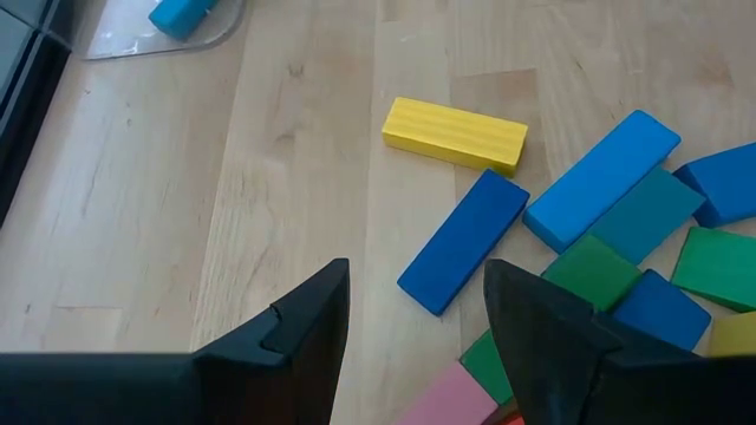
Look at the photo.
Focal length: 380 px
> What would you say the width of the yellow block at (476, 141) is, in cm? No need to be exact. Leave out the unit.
3
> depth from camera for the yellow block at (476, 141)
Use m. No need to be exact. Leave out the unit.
0.19
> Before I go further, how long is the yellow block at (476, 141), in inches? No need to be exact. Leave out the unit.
3
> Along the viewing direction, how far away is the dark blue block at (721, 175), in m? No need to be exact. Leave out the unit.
0.16
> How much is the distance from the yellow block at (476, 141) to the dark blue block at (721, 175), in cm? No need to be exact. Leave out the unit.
11
